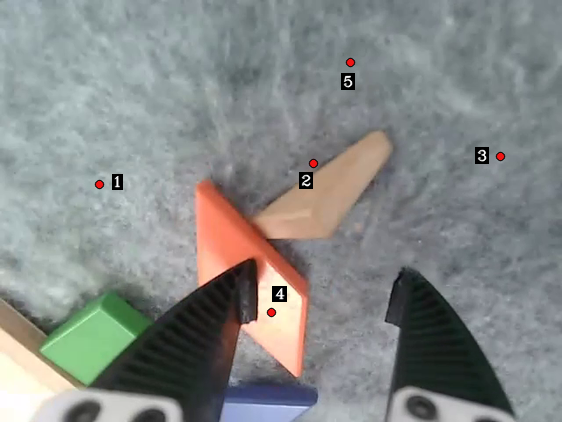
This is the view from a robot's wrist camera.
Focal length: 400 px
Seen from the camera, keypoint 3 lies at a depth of 4.2 in.
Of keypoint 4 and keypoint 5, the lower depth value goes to keypoint 5.
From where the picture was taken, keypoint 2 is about 4.4 in away.
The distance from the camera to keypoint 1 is 4.7 in.
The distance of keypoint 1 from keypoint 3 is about 4.5 in.
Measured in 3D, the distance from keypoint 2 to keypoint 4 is 1.9 in.
